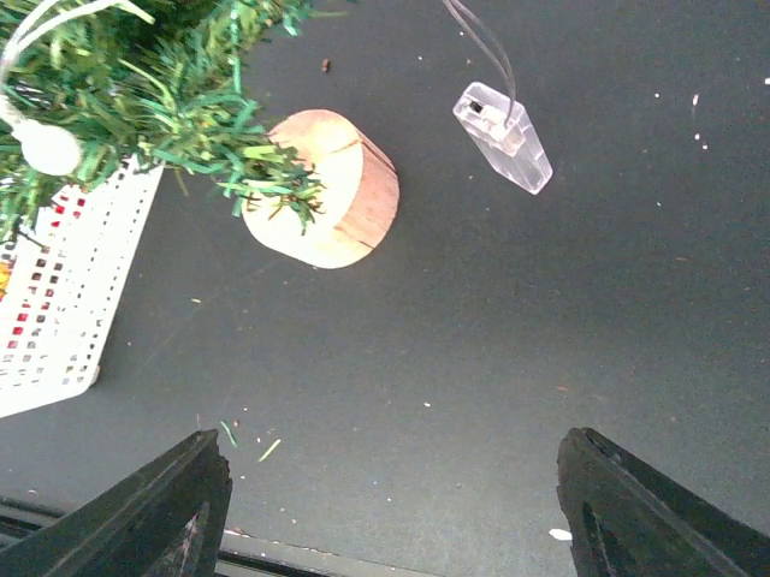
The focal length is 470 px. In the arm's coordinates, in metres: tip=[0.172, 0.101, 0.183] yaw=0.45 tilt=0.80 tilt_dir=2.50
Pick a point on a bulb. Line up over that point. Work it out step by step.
Bulb: at (49, 147)
Where the gripper would land: (536, 423)
Error right in the image: about -0.109 m
Error up in the image: about 0.088 m
Image right, in the arm's axes = (cos(yaw), sin(yaw)) = (cos(0.45), sin(0.45)) = (0.900, 0.435)
Image up, in the arm's axes = (-sin(yaw), cos(yaw)) = (-0.435, 0.900)
Move = error right * image right + error up * image up = -0.109 * (0.900, 0.435) + 0.088 * (-0.435, 0.900) = (-0.136, 0.032) m
Target = tip + move = (0.172, 0.101) + (-0.136, 0.032) = (0.036, 0.133) m
Length of the move = sqrt((-0.136)^2 + 0.032^2) = 0.140 m
Already lined up (within 0.02 m)? 0.140 >= 0.02, so no
